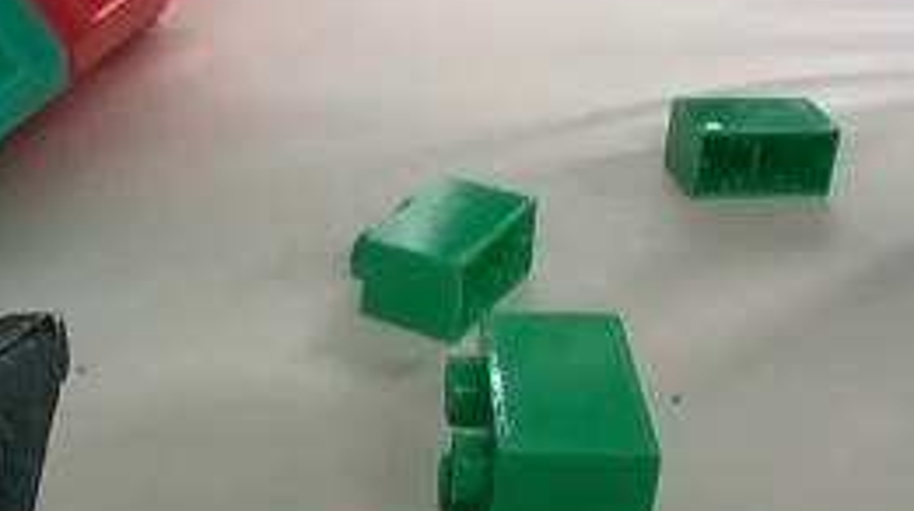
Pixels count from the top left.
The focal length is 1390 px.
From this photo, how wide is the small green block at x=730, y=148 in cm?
About 2.0 cm.
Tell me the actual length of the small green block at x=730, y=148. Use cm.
About 3.6 cm.
